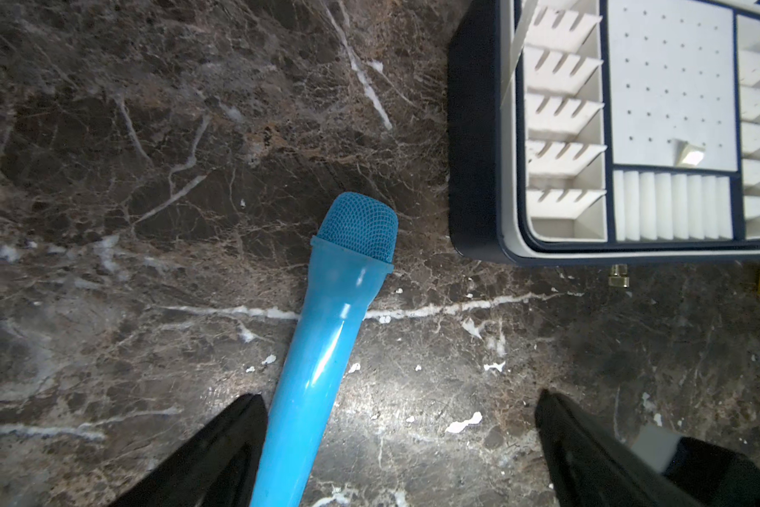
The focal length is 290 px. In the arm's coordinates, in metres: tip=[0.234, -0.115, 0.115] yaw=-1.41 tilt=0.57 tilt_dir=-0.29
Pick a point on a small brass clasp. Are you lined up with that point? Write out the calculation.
Small brass clasp: at (618, 275)
Going straight down, the gripper lands at: (360, 329)
Gap right in the picture ≈ 0.223 m
Gap up in the picture ≈ 0.031 m
Picture right, in the arm's axes = (cos(yaw), sin(yaw)) = (cos(-1.41), sin(-1.41)) = (0.160, -0.987)
Picture up, in the arm's axes = (-sin(yaw), cos(yaw)) = (0.987, 0.160)
Move = gap right · picture right + gap up · picture up = 0.223 · (0.160, -0.987) + 0.031 · (0.987, 0.160) = (0.066, -0.215) m
New position = tip + move = (0.234, -0.115) + (0.066, -0.215) = (0.300, -0.330) m
Length of the move = √(0.066² + (-0.215)²) = 0.225 m
Lined up (within 0.02 m)? 0.225 ≥ 0.02, so no
